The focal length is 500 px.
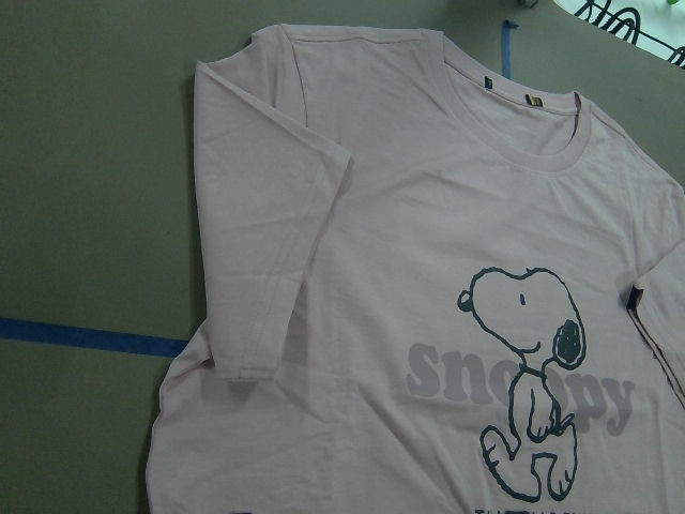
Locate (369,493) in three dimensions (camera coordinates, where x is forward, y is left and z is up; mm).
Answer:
(293, -16, -137)

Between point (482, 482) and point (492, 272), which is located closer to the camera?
point (482, 482)

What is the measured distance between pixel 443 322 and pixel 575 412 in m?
0.126

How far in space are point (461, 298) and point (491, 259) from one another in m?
0.046

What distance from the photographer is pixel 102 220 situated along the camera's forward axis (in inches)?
10.96

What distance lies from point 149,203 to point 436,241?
19.9 cm

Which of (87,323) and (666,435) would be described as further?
(666,435)

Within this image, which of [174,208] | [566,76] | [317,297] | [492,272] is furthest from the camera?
[566,76]

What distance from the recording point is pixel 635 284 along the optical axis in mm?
436

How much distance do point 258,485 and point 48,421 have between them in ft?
0.362

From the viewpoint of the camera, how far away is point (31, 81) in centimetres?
28.5

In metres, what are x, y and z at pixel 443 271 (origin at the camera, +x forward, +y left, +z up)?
(0.363, -0.073, -0.008)

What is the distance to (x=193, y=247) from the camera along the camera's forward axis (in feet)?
0.970

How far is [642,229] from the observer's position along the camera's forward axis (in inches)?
18.65

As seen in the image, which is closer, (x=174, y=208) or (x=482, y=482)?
(x=174, y=208)

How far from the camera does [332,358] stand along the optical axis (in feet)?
1.013

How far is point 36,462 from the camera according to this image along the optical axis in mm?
234

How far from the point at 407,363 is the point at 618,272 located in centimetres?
23.8

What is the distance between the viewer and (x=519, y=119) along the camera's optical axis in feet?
1.470

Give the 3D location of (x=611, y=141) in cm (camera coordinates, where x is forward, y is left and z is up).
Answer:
(49.6, -26.8, 11.8)

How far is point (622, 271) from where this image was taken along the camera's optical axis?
0.444 m

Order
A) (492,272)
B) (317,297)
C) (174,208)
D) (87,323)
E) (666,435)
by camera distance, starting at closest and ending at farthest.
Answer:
1. (87,323)
2. (174,208)
3. (317,297)
4. (492,272)
5. (666,435)

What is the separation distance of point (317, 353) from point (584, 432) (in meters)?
0.219
